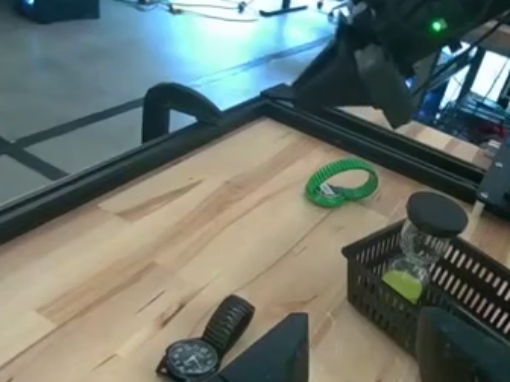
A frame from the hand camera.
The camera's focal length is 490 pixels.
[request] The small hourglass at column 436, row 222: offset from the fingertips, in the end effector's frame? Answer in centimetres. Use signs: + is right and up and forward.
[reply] (7, -5, 24)
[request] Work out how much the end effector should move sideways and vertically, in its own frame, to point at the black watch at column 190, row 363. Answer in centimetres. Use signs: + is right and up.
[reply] (-10, -12)
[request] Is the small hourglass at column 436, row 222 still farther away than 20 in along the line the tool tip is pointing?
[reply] No.
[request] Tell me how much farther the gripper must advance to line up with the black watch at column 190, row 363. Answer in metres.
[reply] 0.17
